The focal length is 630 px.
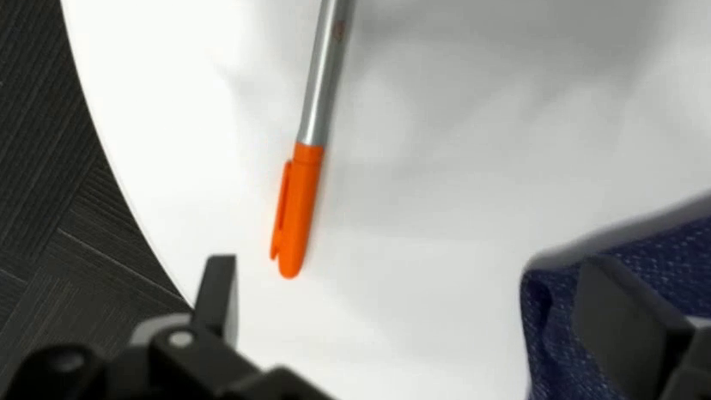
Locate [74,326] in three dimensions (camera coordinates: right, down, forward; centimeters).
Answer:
(-53.0, 23.9, 113.9)

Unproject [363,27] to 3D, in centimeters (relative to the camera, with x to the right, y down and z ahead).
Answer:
(0.3, -6.7, 24.6)

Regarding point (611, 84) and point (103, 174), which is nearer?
point (611, 84)

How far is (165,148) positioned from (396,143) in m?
0.10

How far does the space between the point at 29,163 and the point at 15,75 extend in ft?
0.48

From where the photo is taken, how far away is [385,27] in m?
0.25

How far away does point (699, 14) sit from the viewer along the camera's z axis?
26.2cm

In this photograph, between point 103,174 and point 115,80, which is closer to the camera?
point 115,80

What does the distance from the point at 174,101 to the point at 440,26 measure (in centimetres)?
10.9

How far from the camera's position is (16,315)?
112.0cm

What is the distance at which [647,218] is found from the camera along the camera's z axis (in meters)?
0.30

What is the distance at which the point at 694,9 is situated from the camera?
0.857 ft

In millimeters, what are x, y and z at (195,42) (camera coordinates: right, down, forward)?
(-62, -61, 239)

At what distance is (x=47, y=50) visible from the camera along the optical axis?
0.93 meters

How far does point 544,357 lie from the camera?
11.95 inches

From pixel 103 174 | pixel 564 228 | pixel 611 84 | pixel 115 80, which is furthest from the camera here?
pixel 103 174

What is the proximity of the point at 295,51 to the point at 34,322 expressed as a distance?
1.09 meters

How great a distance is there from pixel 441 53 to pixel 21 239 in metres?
1.01

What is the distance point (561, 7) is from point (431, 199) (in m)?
0.09

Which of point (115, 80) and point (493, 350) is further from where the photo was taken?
point (493, 350)

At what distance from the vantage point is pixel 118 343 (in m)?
1.17

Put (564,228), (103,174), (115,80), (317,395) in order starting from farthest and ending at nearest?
(103,174), (564,228), (115,80), (317,395)

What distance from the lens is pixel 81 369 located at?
0.329ft
